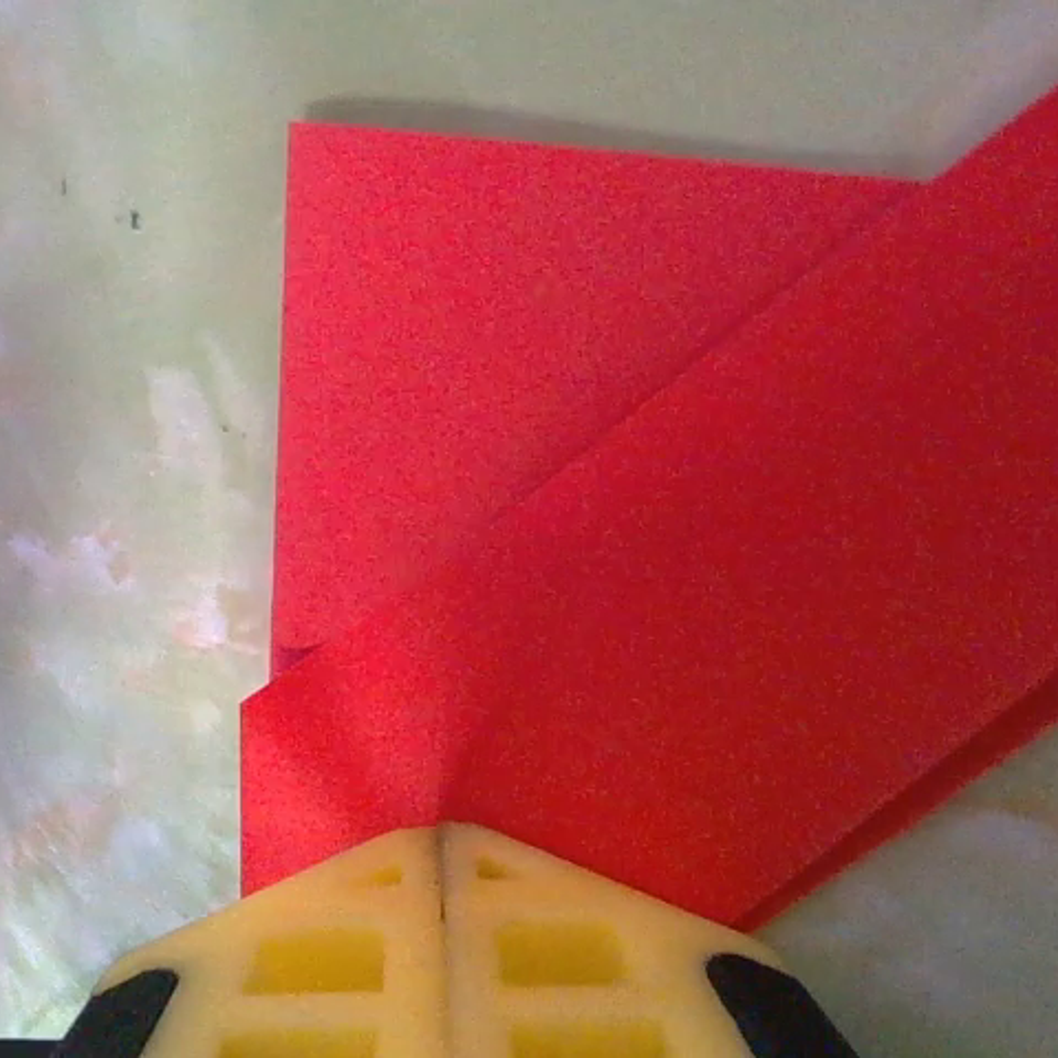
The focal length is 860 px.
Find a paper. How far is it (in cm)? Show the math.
Position in the image: (640, 486)
Edges: (682, 159), (682, 904)
Size in the image = 904 - 159 = 745 px
Real size ≈ 5.9 cm
Distance = focal length · real size / size in the image = 860 · 5.9 / 745 = 6.8 cm
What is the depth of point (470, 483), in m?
0.077
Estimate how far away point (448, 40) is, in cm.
6.9
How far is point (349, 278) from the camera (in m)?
0.080
